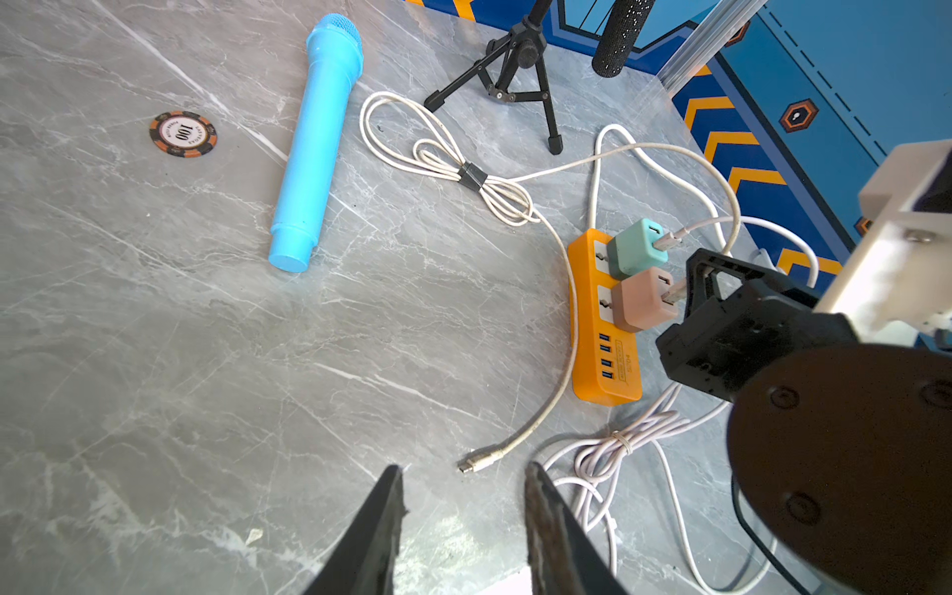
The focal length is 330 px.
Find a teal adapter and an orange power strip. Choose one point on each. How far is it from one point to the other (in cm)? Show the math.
Teal adapter: at (632, 255), depth: about 30.6 cm
Orange power strip: at (606, 375), depth: about 28.1 cm
Offset across the image: about 10.3 cm
Depth offset = 30.6 - 28.1 = 2.5 cm
Total distance = sqrt(offset across the image^2 + depth offset^2) = sqrt(10.3^2 + 2.5^2) = 10.6 cm
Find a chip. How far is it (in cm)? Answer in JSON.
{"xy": [183, 135], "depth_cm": 24.8}
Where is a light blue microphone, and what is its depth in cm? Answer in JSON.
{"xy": [335, 50], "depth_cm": 28.6}
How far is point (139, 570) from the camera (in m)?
0.161
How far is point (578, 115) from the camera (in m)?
0.485
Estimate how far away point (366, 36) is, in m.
0.373
